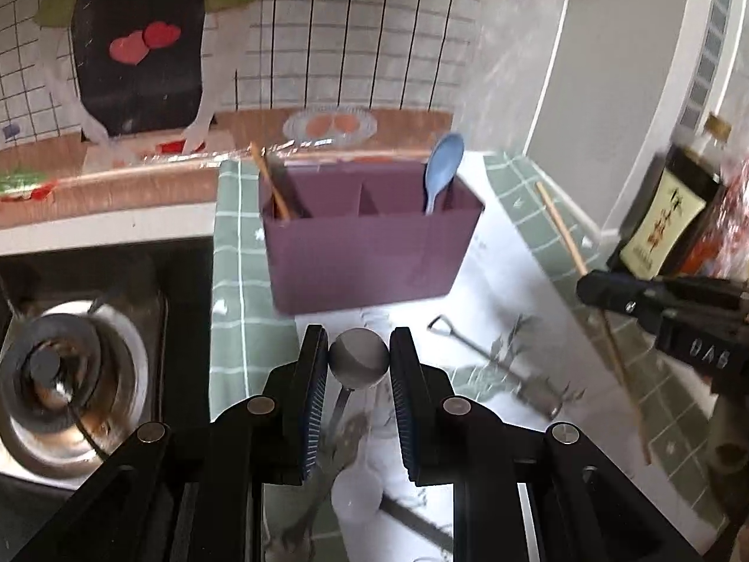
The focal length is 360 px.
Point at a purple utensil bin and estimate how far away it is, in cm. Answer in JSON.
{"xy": [366, 247], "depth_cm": 28.9}
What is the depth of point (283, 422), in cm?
7.6
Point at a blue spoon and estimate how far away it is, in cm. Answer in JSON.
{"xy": [448, 153], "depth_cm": 33.8}
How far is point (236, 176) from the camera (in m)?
0.406
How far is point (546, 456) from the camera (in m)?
0.062
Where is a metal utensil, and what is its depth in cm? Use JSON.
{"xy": [533, 391], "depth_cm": 28.2}
